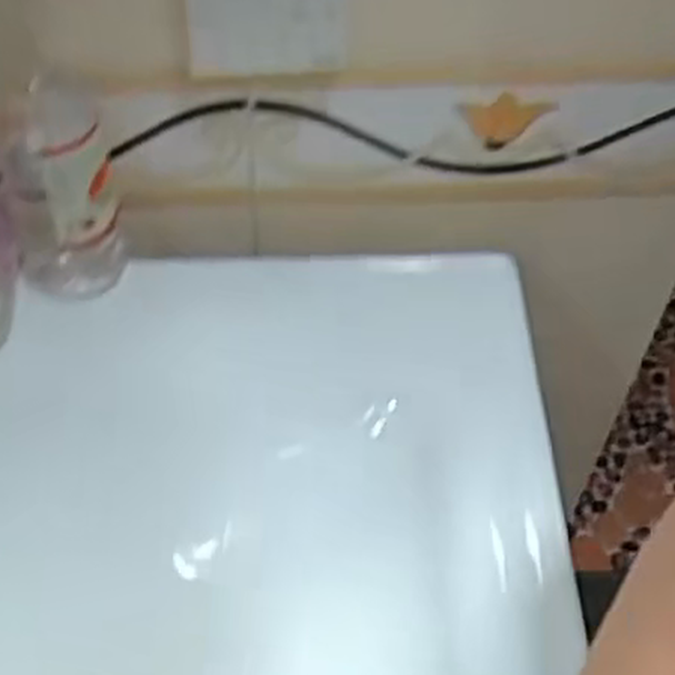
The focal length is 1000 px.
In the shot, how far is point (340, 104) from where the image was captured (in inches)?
23.82

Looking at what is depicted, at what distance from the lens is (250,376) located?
2.160 ft

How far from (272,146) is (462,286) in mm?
145

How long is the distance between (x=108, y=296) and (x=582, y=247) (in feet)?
1.06

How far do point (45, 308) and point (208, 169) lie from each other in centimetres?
13.4

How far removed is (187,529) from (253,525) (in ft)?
0.15

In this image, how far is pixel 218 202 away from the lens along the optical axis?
2.136 ft

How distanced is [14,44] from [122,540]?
30.9cm

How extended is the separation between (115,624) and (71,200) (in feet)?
0.90

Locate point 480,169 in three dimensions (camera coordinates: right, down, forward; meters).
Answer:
(0.089, -0.104, 0.652)

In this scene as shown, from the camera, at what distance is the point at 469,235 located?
2.286 feet

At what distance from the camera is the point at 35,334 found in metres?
0.63

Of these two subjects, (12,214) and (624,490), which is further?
(624,490)

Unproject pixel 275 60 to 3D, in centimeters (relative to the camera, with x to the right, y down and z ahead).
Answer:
(-3.5, -15.2, 57.7)

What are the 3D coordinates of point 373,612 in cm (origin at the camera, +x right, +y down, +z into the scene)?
(2.5, 18.6, 66.1)

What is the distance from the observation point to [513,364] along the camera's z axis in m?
0.65

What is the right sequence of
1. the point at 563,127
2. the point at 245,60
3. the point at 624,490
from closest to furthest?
the point at 245,60 < the point at 563,127 < the point at 624,490

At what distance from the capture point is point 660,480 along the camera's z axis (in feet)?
5.36

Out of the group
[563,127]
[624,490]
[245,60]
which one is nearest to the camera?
[245,60]

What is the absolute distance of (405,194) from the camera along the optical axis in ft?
2.18

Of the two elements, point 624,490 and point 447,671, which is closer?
point 447,671

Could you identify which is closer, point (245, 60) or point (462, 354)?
point (245, 60)

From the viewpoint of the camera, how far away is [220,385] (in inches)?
25.90
